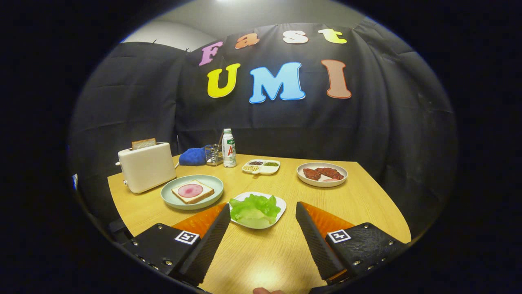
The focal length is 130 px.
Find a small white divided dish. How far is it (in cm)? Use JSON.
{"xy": [261, 166], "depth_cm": 59.7}
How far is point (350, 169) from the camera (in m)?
0.531
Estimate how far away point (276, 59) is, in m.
0.671
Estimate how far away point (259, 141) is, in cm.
83.3
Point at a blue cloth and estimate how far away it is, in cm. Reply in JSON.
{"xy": [192, 157], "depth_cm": 62.8}
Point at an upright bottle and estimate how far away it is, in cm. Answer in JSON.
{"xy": [228, 148], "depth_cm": 60.7}
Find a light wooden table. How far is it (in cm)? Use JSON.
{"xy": [346, 196], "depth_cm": 32.4}
